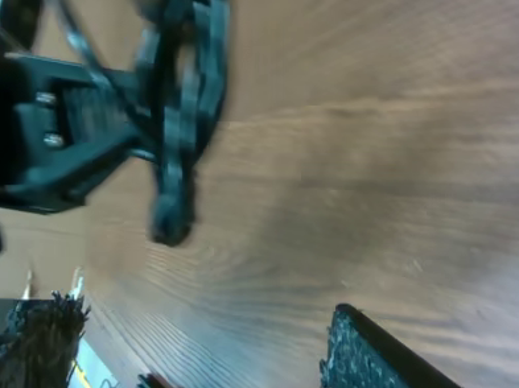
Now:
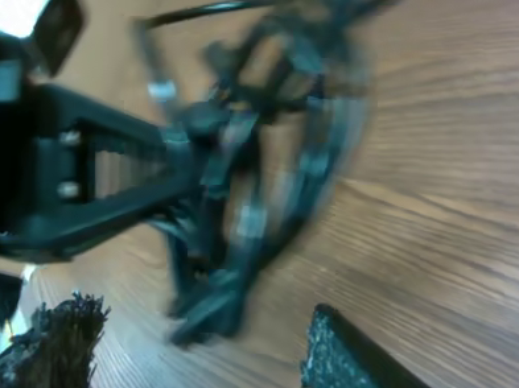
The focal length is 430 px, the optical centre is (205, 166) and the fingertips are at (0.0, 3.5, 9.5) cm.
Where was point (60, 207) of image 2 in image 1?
[50, 155]
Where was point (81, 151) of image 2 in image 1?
[58, 107]
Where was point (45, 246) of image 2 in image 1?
[49, 189]
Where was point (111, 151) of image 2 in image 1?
[83, 100]
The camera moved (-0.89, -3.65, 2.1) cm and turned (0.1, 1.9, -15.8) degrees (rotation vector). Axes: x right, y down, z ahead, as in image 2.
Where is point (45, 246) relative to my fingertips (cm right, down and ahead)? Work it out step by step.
Same point in image 1: (49, 189)
Lens distortion: small
Corrected for the turn = (49, 189) rotated by (-0.1, -1.9, 15.8) degrees = (32, 144)
Shift in y = 144 - 246 = -102 px
Pixels from centre = 144 - 166 = -22 px
Depth = (focal length * move down - pixels from centre * move ahead) / shift = (430 * (-3.65) - (-22) * 2.1) / (-102) = (-1569.5 - (-46.2)) / (-102) = -1523.3 / (-102) = 14.9 cm
Right of the camera = (x - centre x) * depth / focal length = (45 - 205) * 14.9 / 430 = -5.5 cm
Down from the camera = (y - centre y) * depth / focal length = (246 - 166) * 14.9 / 430 = 2.8 cm
Offset = (right, down, depth) - fingertips = (-5.5, 2.8, 14.9) - (0.0, 3.5, 9.5) = (-5.5, -0.7, 5.4) cm
If I closed now, would that point be between the fingertips? no
